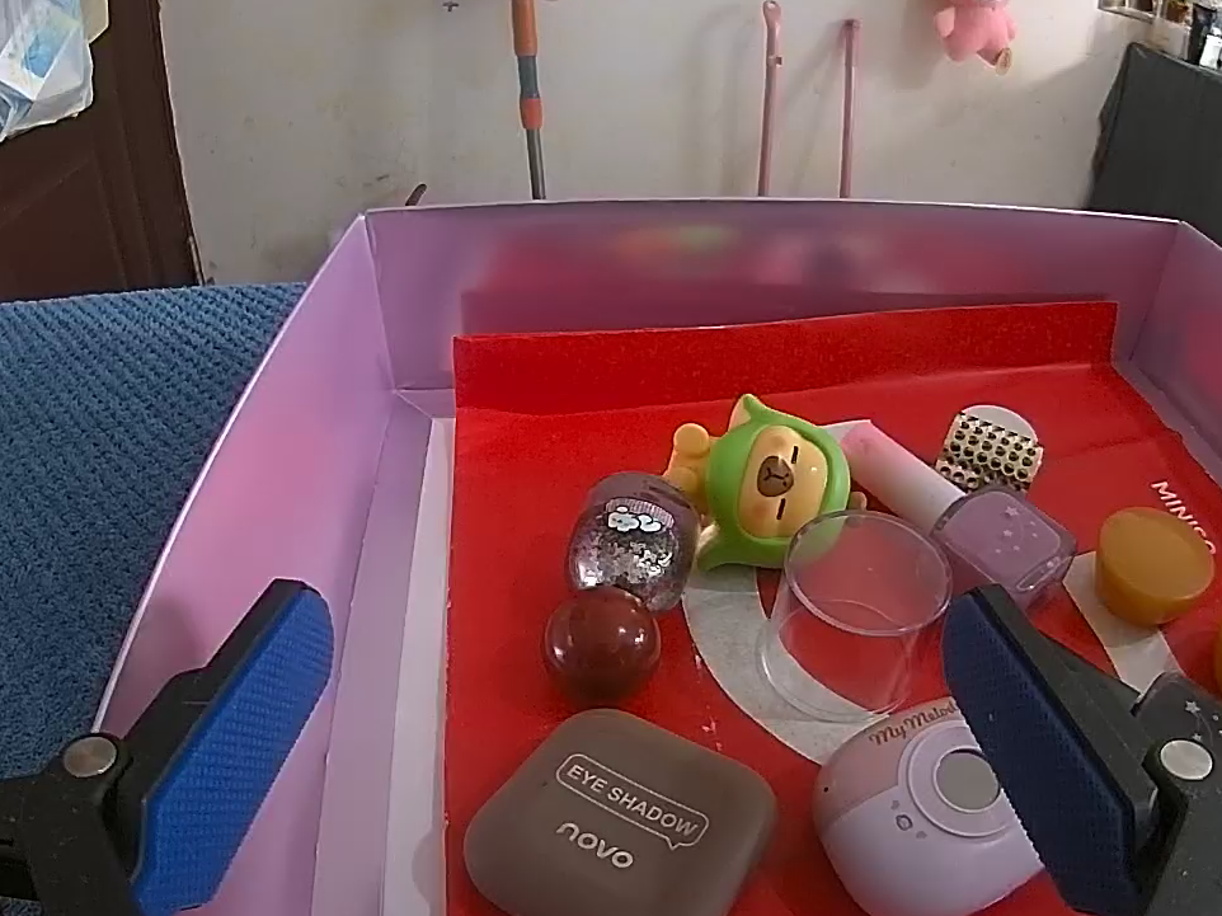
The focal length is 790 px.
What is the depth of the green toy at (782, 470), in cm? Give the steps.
Real span ≈ 3.9 cm
Opposite edges: (702, 510), (838, 443)
Span in pixels = √((838 - 702)² + (510 - 443)²) = 152 px
Depth = focal length × real span / span in pixels = 790 × 3.9 / 152 = 20.3 cm
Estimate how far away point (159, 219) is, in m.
1.179
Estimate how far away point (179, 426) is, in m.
0.246
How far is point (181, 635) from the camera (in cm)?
10.9
